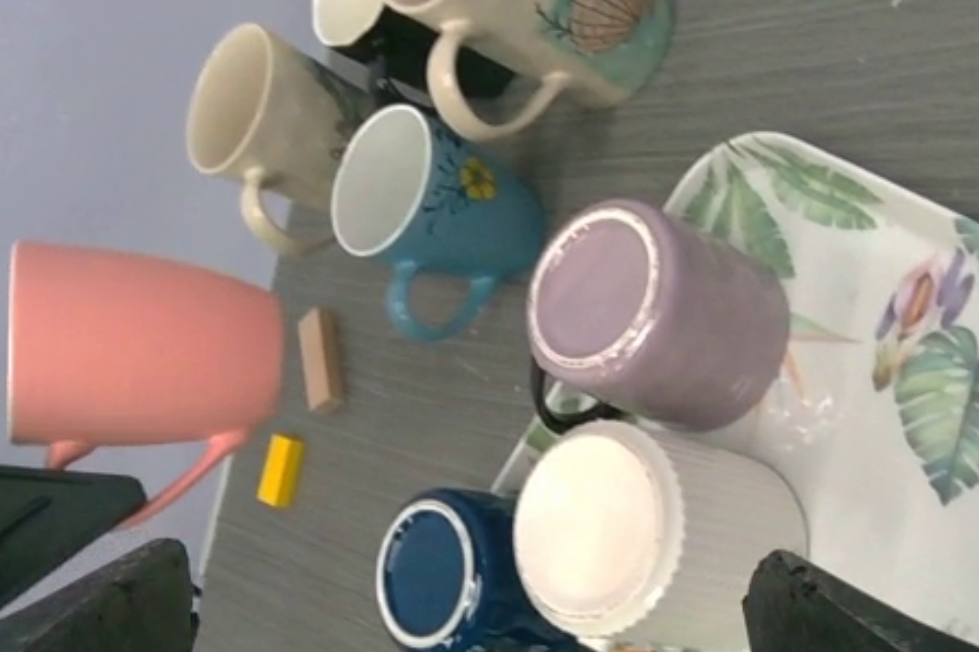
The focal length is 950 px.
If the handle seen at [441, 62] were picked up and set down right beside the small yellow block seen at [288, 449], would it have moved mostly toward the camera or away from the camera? Away from the camera
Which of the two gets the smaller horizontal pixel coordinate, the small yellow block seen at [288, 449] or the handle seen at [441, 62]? The small yellow block
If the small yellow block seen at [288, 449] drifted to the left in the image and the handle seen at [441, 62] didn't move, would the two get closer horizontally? No
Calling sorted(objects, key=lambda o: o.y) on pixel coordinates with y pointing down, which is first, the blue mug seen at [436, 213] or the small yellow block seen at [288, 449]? The blue mug
